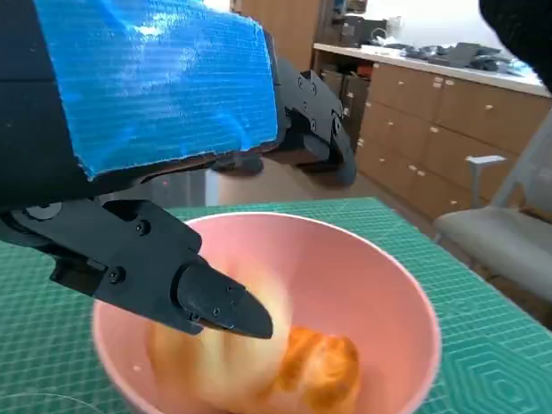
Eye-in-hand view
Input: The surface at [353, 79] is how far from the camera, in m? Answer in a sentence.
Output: Measured from the camera, the surface at [353, 79] is 2.859m away.
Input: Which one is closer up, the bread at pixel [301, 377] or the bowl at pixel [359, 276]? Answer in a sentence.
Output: Of the bread at pixel [301, 377] and the bowl at pixel [359, 276], the shallower in depth is the bread.
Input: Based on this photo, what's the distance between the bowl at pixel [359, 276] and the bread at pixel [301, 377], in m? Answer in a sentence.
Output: The straight-line distance between the bowl at pixel [359, 276] and the bread at pixel [301, 377] is 0.100m.
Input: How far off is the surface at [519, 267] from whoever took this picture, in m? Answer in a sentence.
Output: The camera is separated from the surface at [519, 267] by 1.021m.
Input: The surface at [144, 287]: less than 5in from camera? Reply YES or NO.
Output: YES.
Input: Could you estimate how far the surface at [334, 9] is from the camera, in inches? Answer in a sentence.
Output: Seen from the camera, the surface at [334, 9] lies at a depth of 129.2in.
